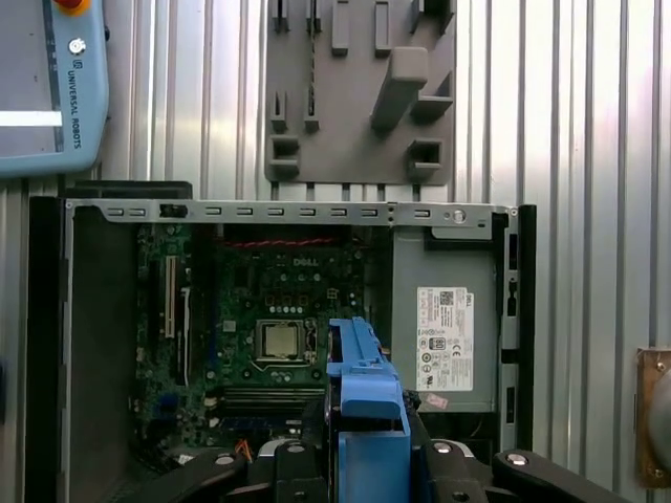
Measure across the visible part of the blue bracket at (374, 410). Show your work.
Real size ≈ 1.9 cm
Opposite edges: (340, 413), (404, 408)
Size in pixels = √((404 − 340)² + (413 − 408)²) = 64 px
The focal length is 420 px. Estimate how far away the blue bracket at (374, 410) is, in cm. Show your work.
Depth = focal length × real size ÷ size in pixels = 420 × 1.9 ÷ 64 = 12.5 cm
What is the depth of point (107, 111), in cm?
42.7
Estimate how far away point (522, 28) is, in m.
0.473
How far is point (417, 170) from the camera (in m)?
0.433
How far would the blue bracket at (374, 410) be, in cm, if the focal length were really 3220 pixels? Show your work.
Depth = focal length × real size ÷ size in pixels = 3220 × 1.9 ÷ 64 = 95.6 cm
